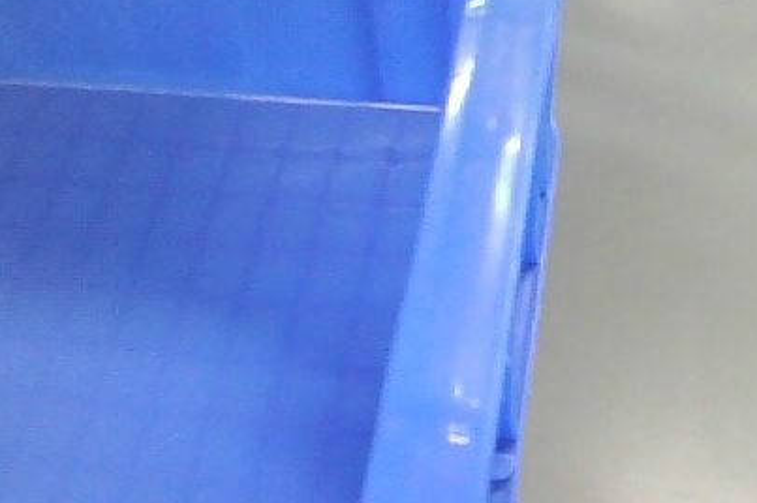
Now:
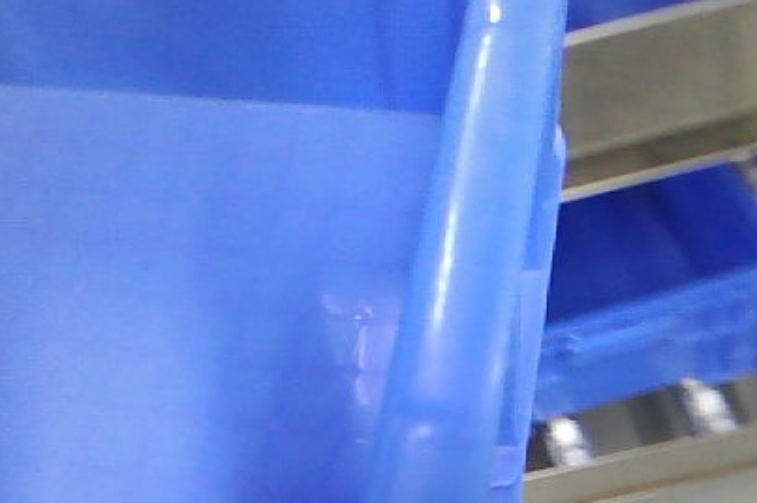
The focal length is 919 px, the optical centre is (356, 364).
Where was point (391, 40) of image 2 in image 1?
[392, 43]
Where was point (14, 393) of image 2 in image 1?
[16, 395]
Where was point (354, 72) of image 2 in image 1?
[355, 75]
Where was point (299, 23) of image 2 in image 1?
[300, 26]
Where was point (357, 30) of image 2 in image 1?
[358, 34]
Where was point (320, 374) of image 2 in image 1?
[321, 376]
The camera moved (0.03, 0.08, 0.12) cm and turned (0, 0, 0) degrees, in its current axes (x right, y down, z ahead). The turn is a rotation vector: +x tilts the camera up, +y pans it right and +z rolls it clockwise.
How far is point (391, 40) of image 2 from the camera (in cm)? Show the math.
In image 1: (392, 43)
Lens distortion: small
With the camera's turn undone = (392, 43) rotated by (0, 0, 0) degrees = (392, 43)
Disparity in y = 43 - 40 = 3 px, too small to triangulate
Depth by eye ~ 31.1 cm
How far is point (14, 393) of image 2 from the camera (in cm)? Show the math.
In image 1: (16, 395)
Lens distortion: small
With the camera's turn undone = (16, 395) rotated by (0, 0, 0) degrees = (16, 395)
Disparity in x = 16 - 14 = 2 px, too small to triangulate
Depth by eye ~ 30.8 cm
